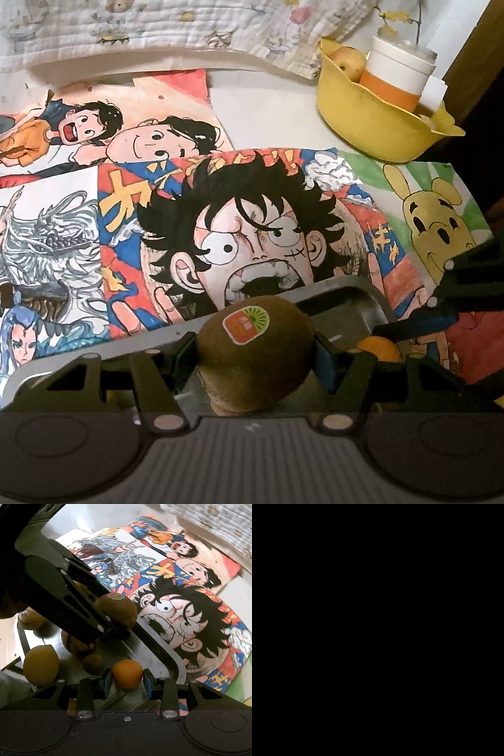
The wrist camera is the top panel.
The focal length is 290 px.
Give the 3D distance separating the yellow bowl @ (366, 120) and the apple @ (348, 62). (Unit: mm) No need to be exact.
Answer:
97 mm
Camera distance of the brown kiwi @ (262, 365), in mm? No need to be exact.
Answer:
124 mm
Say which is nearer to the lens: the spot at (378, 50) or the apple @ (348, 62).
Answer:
The spot at (378, 50)
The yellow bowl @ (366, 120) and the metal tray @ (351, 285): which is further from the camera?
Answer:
The yellow bowl
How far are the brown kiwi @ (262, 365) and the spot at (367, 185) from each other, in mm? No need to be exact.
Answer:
259 mm
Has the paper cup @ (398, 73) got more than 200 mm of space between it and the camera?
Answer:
Yes
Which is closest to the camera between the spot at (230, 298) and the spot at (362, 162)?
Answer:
The spot at (230, 298)
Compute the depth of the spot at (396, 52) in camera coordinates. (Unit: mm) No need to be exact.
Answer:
232 mm
